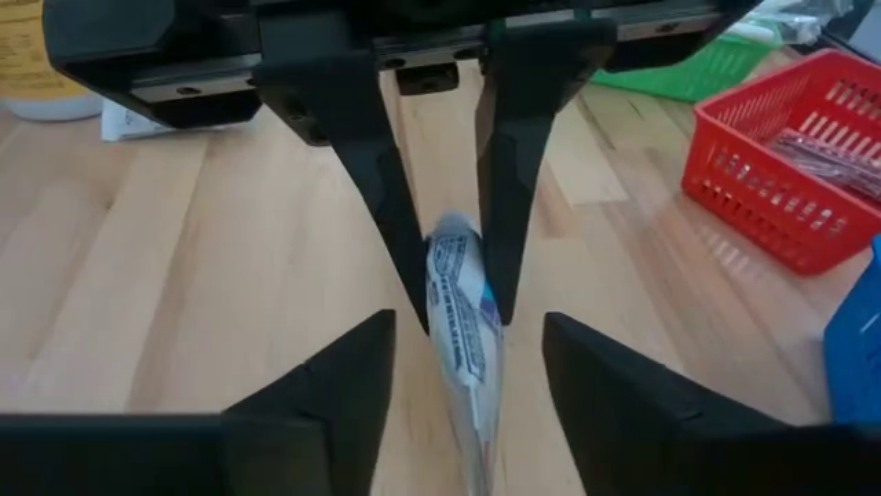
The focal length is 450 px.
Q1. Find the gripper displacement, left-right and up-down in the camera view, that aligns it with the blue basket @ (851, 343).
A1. Right: 16.7 cm; down: 4.9 cm.

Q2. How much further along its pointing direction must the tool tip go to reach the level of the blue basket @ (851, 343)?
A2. 6.8 cm.

